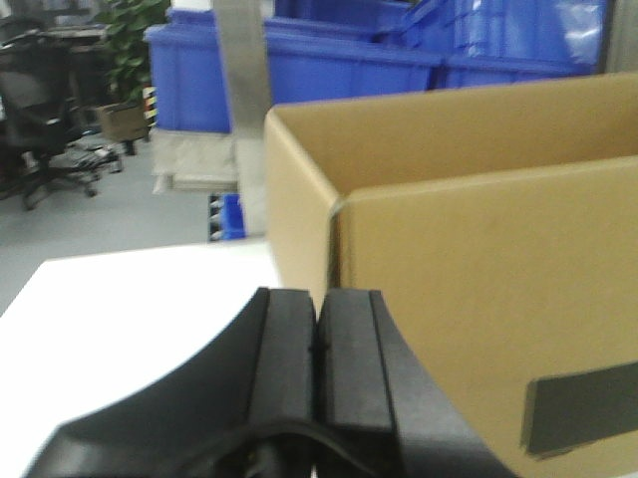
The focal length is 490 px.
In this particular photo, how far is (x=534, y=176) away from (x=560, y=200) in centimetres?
2.2

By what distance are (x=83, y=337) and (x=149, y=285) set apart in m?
0.121

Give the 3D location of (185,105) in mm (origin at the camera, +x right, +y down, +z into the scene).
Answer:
(-189, -174, 763)

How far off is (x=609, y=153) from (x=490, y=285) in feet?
1.397

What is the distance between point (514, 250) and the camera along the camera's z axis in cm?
25.4

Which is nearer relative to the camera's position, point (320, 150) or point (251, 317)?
point (251, 317)

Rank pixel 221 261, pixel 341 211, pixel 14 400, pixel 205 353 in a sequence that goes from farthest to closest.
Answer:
pixel 221 261 > pixel 14 400 > pixel 341 211 > pixel 205 353

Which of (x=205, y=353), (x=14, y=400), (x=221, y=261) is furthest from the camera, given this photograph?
(x=221, y=261)

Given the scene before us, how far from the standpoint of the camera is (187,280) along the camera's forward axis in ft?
2.247

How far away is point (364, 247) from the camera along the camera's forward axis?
9.35 inches

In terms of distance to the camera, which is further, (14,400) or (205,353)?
(14,400)

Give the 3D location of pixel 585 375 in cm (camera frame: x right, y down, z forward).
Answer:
(16.2, 9.3, 29.2)

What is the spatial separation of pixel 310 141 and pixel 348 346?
41.8 cm

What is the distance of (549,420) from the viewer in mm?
296

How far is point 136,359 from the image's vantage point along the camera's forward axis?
0.533 m

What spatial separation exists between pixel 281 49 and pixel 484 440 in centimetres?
61.9

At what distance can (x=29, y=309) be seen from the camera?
63.4 cm

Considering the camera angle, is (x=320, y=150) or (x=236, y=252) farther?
(x=236, y=252)

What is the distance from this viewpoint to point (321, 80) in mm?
793

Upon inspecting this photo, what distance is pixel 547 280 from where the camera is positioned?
264mm

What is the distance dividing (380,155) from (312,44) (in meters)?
0.327

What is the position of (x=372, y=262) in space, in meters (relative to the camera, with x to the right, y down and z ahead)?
(0.031, 0.022, 0.241)

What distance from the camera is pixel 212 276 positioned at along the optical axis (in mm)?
691
